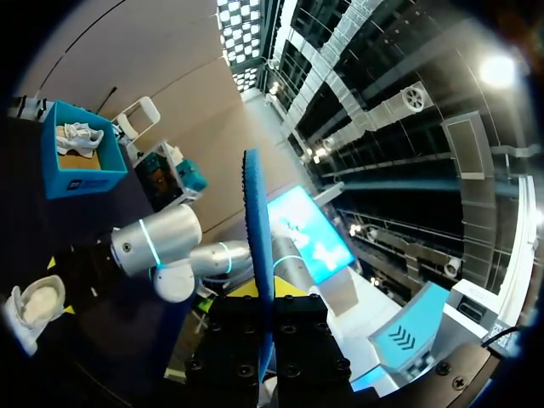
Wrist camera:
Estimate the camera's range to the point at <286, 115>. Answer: It's 643.0 centimetres away.
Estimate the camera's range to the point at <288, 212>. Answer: It's 190.4 centimetres away.
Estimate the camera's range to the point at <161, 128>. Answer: It's 198.6 centimetres away.
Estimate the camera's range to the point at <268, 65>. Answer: It's 505.7 centimetres away.
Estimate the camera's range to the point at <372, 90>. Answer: It's 292.9 centimetres away.
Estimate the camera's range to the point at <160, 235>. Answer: It's 28.5 centimetres away.
